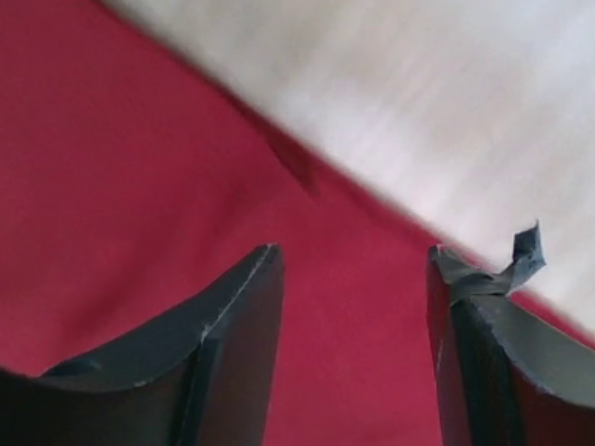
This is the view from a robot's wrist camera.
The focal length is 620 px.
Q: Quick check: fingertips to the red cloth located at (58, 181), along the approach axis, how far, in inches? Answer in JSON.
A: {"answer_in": 2.8}
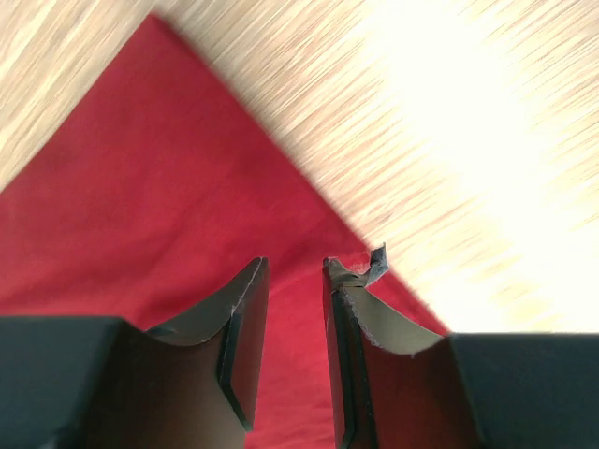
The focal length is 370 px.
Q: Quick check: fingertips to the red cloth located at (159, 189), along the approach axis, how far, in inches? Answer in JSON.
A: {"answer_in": 2.4}
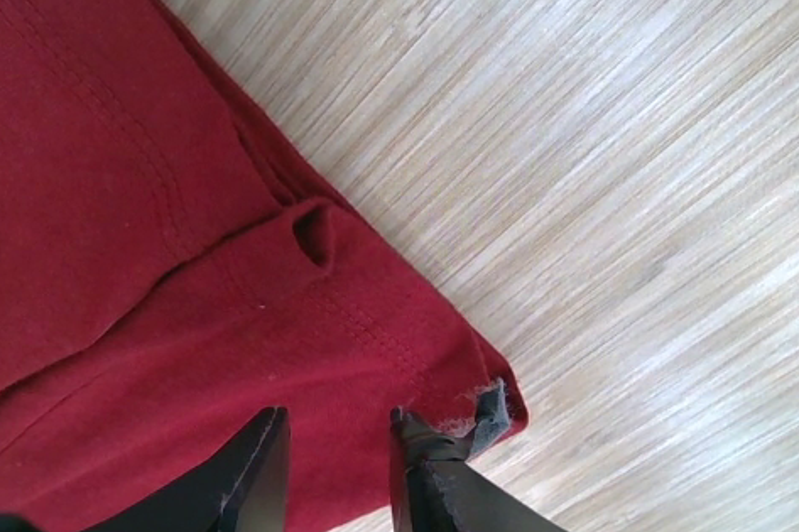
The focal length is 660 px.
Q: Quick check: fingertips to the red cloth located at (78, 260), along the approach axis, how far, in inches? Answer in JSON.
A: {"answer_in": 1.5}
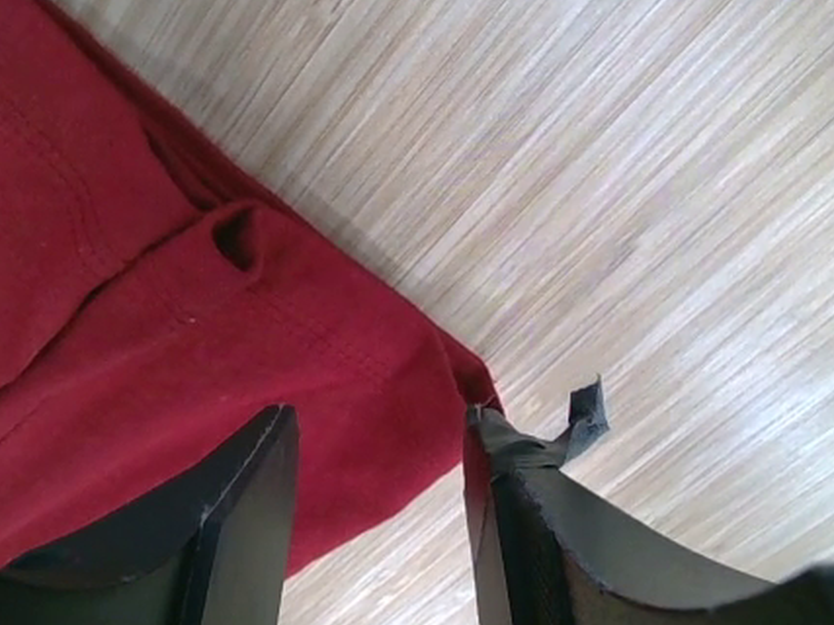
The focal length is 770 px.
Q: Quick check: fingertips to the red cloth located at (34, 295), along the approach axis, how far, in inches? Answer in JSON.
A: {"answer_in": 1.4}
